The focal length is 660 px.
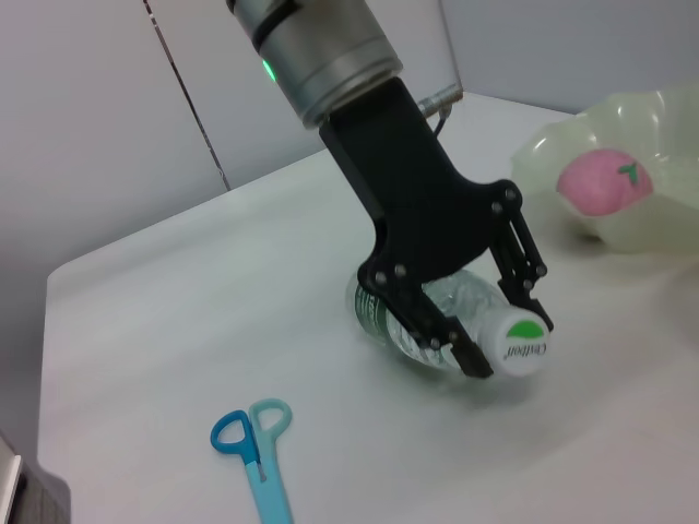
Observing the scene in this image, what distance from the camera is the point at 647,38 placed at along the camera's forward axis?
602 millimetres

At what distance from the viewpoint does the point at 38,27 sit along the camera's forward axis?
763 millimetres

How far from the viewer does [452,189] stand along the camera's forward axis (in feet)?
1.016

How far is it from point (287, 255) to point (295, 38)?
0.374 m

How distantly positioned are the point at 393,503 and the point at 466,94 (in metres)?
0.692

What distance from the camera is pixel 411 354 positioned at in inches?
15.43

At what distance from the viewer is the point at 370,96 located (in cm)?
30.0

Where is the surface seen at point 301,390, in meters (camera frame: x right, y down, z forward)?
(-0.038, 0.089, 0.461)

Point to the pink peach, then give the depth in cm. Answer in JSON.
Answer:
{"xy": [600, 180], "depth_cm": 47.6}

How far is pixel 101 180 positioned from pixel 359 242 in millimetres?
407

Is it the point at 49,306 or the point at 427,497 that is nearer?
the point at 427,497

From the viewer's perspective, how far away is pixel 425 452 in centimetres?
37.6

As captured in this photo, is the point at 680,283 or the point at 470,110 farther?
the point at 470,110

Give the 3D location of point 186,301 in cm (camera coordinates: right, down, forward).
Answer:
(-16.4, 3.7, 63.6)

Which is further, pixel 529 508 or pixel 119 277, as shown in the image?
pixel 119 277

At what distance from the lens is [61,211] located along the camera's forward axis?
84.8 centimetres

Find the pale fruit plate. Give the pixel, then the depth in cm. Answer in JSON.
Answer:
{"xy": [655, 115], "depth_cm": 56.8}

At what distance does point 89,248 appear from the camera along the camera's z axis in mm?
876

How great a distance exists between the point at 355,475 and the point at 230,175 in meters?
0.619
